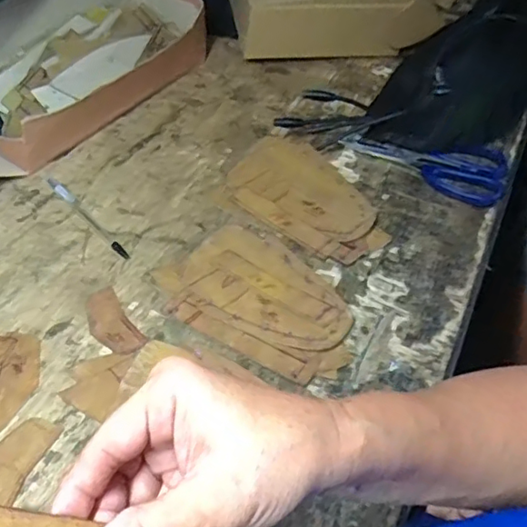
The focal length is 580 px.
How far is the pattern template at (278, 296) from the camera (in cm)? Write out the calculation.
Edge pixels: (200, 244), (340, 343)
Real size across the view ≈ 15.4 cm
Apparent size = √((340 − 200)² + (343 − 244)²) = 171 px
Depth = focal length × real size ÷ apparent size = 580 × 15.4 ÷ 171 = 52.2 cm
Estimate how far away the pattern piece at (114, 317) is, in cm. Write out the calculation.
Edge pixels: (91, 295), (131, 353)
Real size across the view ≈ 6.2 cm
Apparent size = √((131 − 91)² + (353 − 295)²) = 70 px
Depth = focal length × real size ÷ apparent size = 580 × 6.2 ÷ 70 = 51.4 cm
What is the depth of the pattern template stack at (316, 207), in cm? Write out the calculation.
Edge pixels: (246, 152), (369, 253)
Real size across the view ≈ 16.1 cm
Apparent size = √((369 − 246)² + (253 − 152)²) = 159 px
Depth = focal length × real size ÷ apparent size = 580 × 16.1 ÷ 159 = 58.7 cm
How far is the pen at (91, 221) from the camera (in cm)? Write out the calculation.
Edge pixels: (48, 178), (129, 258)
Real size across the view ≈ 11.5 cm
Apparent size = √((129 − 48)² + (258 − 178)²) = 114 px
Depth = focal length × real size ÷ apparent size = 580 × 11.5 ÷ 114 = 58.5 cm
